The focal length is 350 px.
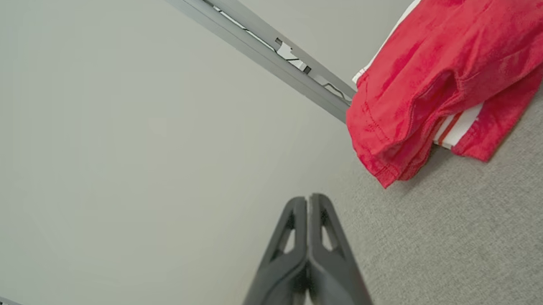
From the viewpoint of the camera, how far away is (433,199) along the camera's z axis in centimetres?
24.4

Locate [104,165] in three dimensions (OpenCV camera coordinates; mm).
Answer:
(-366, 29, 814)

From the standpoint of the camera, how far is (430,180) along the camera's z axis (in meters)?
0.257

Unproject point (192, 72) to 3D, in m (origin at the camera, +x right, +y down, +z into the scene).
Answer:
(-0.153, -0.155, 0.703)

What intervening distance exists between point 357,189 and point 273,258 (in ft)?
0.973

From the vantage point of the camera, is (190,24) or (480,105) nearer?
(480,105)

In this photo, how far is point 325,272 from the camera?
0.075 meters

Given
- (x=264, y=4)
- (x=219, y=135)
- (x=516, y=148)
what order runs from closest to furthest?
1. (x=516, y=148)
2. (x=264, y=4)
3. (x=219, y=135)

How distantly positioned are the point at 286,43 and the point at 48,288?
92.8 cm

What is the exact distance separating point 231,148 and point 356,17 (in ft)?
1.208

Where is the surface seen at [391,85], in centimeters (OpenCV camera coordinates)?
(9.3, -5.2, 26.9)

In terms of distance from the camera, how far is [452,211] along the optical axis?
0.729 feet

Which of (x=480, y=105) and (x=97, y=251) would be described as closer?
(x=480, y=105)

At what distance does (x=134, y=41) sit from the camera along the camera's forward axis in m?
0.682

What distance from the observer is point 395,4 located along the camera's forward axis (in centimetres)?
61.5

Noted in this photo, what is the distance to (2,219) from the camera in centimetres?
90.4

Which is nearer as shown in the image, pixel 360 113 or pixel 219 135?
pixel 360 113

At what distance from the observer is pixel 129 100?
2.421ft

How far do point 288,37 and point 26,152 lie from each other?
62.2 centimetres

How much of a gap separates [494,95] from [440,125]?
0.039m

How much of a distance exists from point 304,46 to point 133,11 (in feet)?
1.036

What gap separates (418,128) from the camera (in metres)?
0.240

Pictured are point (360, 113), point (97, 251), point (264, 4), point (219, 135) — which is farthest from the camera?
point (97, 251)
